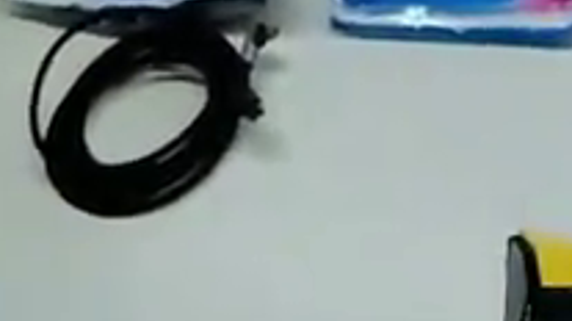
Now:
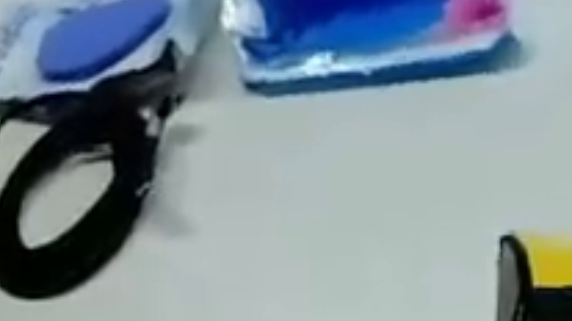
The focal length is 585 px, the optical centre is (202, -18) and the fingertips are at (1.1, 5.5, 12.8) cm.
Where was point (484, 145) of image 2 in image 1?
[562, 112]
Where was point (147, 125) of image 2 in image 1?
[240, 51]
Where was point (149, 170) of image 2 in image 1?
[244, 96]
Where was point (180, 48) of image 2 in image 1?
out of view
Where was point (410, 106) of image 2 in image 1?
[492, 70]
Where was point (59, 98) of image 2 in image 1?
[126, 12]
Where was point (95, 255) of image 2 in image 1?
[185, 177]
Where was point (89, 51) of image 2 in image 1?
out of view
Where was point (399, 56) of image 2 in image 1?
[487, 21]
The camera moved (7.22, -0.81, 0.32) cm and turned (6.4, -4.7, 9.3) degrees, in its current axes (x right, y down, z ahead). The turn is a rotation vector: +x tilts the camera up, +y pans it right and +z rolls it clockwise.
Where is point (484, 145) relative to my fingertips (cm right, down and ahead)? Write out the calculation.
Match in image 1: (562, 112)
Lens distortion: too large to triangulate
Depth ≈ 18.0 cm
Right of the camera ≈ 9.8 cm
Down from the camera ≈ 5.6 cm
From the fingertips = (right, down, depth) - fingertips = (9.8, 5.6, 18.0) - (1.1, 5.5, 12.8) = (8.7, 0.1, 5.2) cm
Would the fingertips close on that exact spot? no
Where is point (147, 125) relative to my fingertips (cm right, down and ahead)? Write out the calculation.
Match in image 1: (240, 51)
Lens distortion: small
With the camera's turn undone = (240, 51) rotated by (-6.4, 4.7, -9.3) degrees = (306, 108)
Shift in x = 306 - 147 = 159 px
Pixels from centre = 306 - 202 = 104 px
Depth = (focal length * move right - pixels from centre * move ahead) / shift = (585 * 7.22 - 104 * 0.32) / 159 = (4223.7 - 33.28) / 159 = 4190.42 / 159 = 26.4 cm
Right of the camera = (x - centre x) * depth / focal length = (147 - 202) * 26.4 / 585 = -2.5 cm
Down from the camera = (y - centre y) * depth / focal length = (125 - (-18)) * 26.4 / 585 = 6.5 cm
From the fingertips = (right, down, depth) - fingertips = (-2.5, 6.5, 26.4) - (1.1, 5.5, 12.8) = (-3.6, 1.0, 13.6) cm
Would the fingertips close on that exact spot? no
